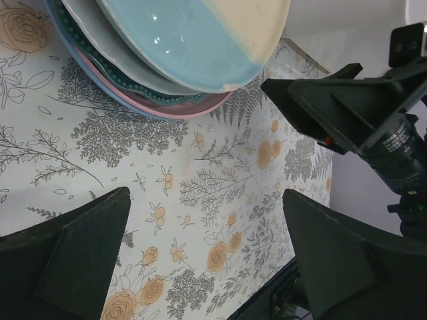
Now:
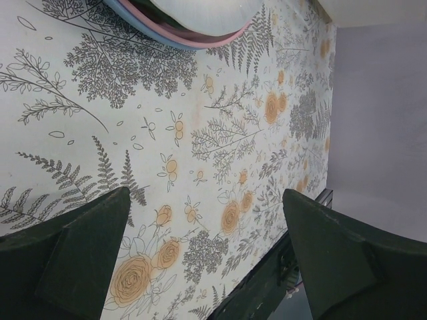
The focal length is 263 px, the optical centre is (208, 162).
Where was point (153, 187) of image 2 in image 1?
[141, 231]
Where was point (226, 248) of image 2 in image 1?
[212, 286]
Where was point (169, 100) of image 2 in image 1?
[160, 156]
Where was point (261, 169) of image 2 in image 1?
[252, 211]
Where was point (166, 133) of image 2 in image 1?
[156, 184]
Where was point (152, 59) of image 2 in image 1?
[146, 124]
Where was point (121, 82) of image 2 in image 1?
[117, 146]
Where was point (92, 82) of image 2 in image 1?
[92, 148]
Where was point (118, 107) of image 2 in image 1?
[113, 166]
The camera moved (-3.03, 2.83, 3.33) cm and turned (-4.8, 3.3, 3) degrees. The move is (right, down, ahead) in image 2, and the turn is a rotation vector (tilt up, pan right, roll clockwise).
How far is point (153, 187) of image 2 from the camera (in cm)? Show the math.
Match in image 1: (141, 231)
Lens distortion: small
Corrected for the turn = (141, 231) rotated by (4.8, -3.3, -3) degrees = (129, 213)
Disparity in y = 213 − 187 = 26 px
Pixels from centre = 213 − 162 = 51 px
Depth = (focal length × move down − pixels from centre × move ahead) / disparity = (263 × 2.83 − 51 × 3.33) / 26 = (744.29 − 169.83) / 26 = 574.46 / 26 = 22.1 cm
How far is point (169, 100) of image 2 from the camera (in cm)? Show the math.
Match in image 1: (160, 156)
Lens distortion: small
Corrected for the turn = (160, 156) rotated by (4.8, -3.3, -3) degrees = (143, 137)
Disparity in y = 137 − 100 = 37 px
Pixels from centre = 137 − 162 = -25 px
Depth = (focal length × move down − pixels from centre × move ahead) / disparity = (263 × 2.83 − (-25) × 3.33) / 37 = (744.29 − (-83.25)) / 37 = 827.54 / 37 = 22.4 cm
